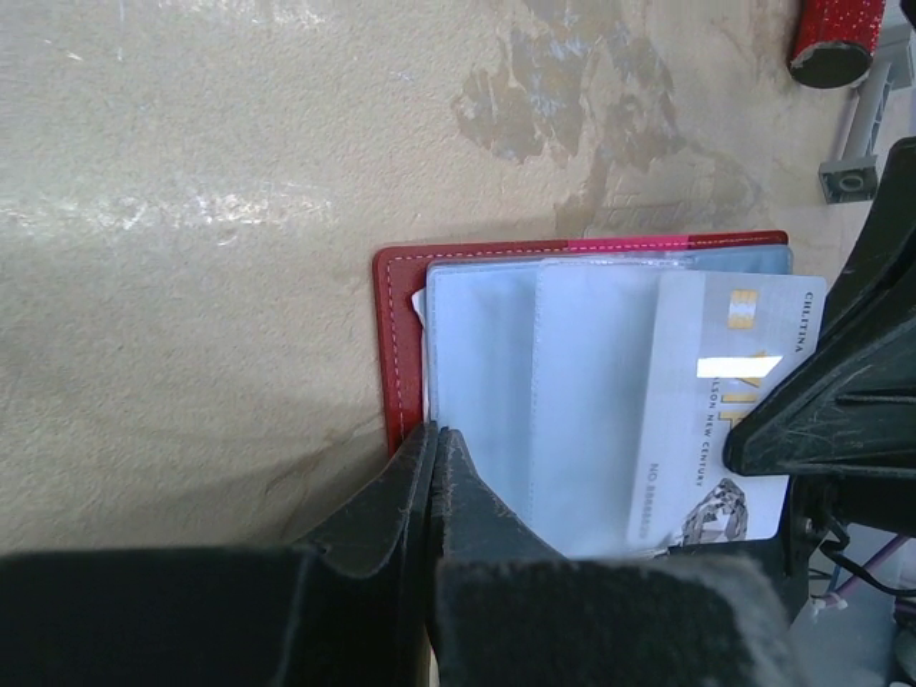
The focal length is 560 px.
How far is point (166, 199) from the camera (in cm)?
10.7
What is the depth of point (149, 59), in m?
0.103
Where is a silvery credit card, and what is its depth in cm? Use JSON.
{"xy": [733, 332], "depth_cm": 15.6}
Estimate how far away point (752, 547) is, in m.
0.315
